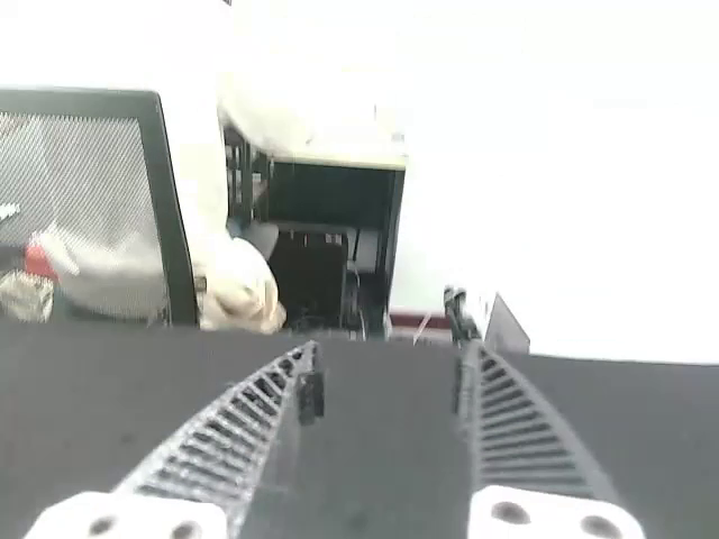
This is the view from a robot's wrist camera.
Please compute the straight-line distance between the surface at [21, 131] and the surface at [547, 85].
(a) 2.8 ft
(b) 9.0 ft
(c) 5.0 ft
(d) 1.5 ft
(c) 5.0 ft
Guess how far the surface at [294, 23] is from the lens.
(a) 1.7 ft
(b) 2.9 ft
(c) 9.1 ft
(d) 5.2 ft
(d) 5.2 ft
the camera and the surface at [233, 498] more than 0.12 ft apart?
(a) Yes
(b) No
(a) Yes
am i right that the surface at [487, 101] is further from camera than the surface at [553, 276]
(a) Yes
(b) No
(b) No
